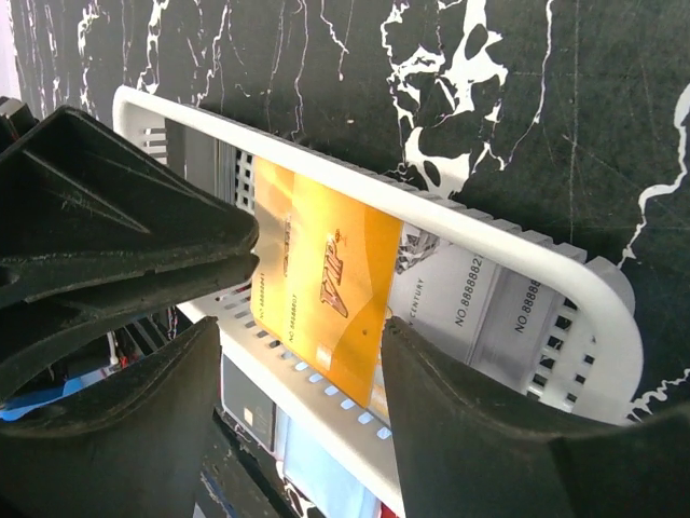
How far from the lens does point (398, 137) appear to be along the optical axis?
0.175 meters

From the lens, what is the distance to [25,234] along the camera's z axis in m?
0.140

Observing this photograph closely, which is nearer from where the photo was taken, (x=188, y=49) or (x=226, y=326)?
(x=226, y=326)

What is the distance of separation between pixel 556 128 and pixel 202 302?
0.595 feet

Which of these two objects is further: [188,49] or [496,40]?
[188,49]

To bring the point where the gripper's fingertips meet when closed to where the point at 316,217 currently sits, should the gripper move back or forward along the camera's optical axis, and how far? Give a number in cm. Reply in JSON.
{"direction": "forward", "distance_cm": 3.1}

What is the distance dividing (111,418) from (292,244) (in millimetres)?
133

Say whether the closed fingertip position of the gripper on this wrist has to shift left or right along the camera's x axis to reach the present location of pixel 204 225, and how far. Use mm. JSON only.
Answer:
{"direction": "left", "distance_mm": 34}

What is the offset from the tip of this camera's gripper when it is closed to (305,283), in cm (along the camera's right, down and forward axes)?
(-0.2, -1.0, 4.6)

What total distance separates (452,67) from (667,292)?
0.090m

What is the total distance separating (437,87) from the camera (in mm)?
159

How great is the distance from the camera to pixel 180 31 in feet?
0.861

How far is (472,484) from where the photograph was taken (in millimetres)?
69

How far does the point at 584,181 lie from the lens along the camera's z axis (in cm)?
13.5

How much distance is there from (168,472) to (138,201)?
101mm

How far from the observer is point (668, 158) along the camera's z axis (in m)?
0.120

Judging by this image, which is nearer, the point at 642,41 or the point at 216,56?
the point at 642,41

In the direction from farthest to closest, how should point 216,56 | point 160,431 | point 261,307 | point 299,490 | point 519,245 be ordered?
point 299,490 → point 216,56 → point 261,307 → point 519,245 → point 160,431

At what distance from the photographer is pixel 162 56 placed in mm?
284

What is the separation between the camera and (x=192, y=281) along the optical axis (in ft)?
0.569

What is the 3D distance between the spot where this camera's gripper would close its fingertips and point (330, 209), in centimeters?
4.6

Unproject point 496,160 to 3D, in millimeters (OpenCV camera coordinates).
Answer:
(47, -31, 151)

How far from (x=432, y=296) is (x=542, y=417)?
79 mm

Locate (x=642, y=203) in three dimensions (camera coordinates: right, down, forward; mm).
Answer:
(76, -14, 127)

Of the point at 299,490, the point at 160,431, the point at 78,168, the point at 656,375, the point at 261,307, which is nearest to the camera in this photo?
the point at 160,431

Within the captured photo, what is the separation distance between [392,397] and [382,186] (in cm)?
5.8

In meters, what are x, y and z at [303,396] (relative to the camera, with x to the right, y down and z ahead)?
(-0.017, 0.057, 0.192)
